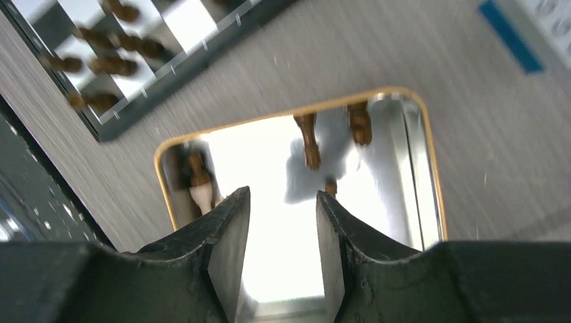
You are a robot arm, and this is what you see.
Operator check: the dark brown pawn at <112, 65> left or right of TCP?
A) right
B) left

B

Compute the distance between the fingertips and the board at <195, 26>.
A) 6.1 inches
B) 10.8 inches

A

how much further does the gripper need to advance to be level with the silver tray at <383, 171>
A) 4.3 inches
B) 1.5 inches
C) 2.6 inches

C

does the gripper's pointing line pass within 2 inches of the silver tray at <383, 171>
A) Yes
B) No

B

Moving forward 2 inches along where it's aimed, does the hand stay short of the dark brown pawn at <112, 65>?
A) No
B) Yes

B

